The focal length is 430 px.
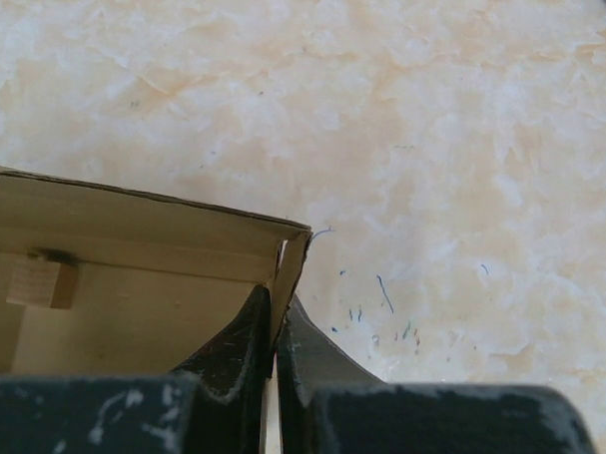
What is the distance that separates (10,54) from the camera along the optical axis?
0.972 ft

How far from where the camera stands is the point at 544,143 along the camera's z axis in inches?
11.82

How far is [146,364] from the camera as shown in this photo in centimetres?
24.7

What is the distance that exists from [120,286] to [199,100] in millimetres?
135

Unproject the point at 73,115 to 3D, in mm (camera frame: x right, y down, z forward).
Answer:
(-157, -76, 287)

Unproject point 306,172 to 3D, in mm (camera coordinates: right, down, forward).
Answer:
(2, -36, 286)

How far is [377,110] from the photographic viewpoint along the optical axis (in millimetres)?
300

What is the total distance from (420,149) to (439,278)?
88mm

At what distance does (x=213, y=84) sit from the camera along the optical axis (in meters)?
0.298

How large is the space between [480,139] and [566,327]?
0.433 feet

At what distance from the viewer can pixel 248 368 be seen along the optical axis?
0.080 meters

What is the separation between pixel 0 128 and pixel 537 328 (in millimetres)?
372

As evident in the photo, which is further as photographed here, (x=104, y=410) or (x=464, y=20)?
(x=464, y=20)

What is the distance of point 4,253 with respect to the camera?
0.802ft

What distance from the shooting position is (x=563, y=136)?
30.2 centimetres

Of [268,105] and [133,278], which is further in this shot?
[268,105]

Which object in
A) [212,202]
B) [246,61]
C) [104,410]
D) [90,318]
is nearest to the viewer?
[104,410]

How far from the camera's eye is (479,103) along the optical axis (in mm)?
305

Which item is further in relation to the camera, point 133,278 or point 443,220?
point 443,220

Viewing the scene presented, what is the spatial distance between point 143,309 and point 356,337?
12.9 centimetres

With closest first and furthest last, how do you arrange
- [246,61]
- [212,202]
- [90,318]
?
[90,318]
[212,202]
[246,61]

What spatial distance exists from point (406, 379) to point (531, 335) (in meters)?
0.083

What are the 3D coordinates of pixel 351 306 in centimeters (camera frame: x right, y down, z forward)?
(3.0, 4.9, 26.6)
